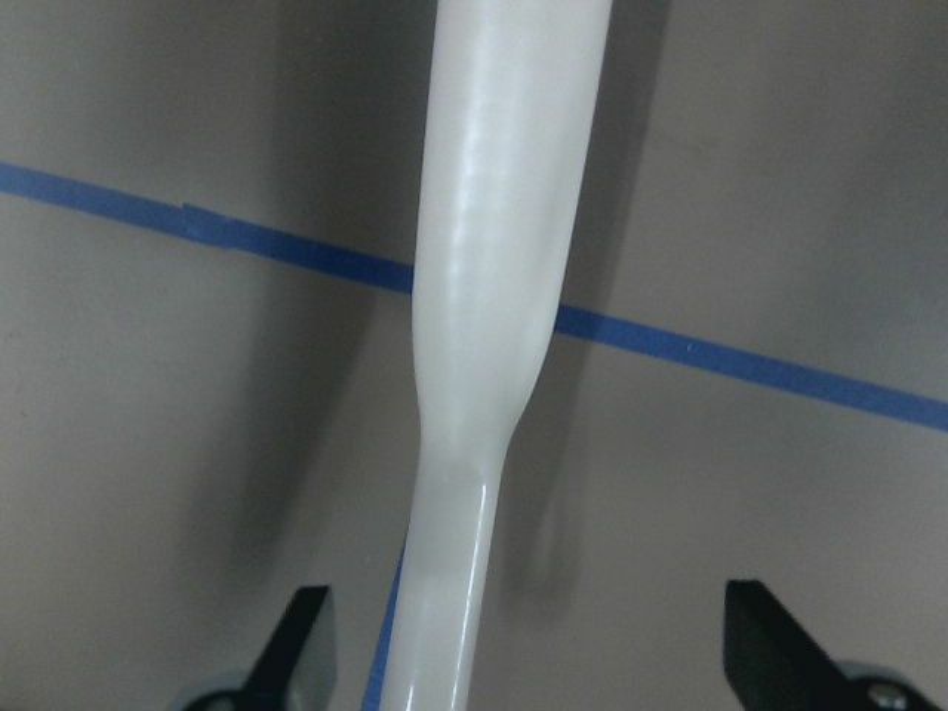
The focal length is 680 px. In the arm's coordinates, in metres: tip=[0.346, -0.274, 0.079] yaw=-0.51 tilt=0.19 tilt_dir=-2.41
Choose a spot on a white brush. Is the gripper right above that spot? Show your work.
White brush: at (496, 222)
Spot straight below the gripper: (526, 452)
Gap right in the image ≈ -0.008 m
Gap up in the image ≈ 0.087 m
Image right, in the arm's axes = (cos(yaw), sin(yaw)) = (cos(-0.51), sin(-0.51)) = (0.873, -0.488)
Image up, in the arm's axes = (-sin(yaw), cos(yaw)) = (0.488, 0.873)
Move = gap right · image right + gap up · image up = -0.008 · (0.873, -0.488) + 0.087 · (0.488, 0.873) = (0.035, 0.080) m
Goal = tip + move = (0.346, -0.274) + (0.035, 0.080) = (0.381, -0.194) m
Distance to move = √(0.035² + 0.080²) = 0.087 m
Lined up (within 0.02 m)? 0.087 ≥ 0.02, so no
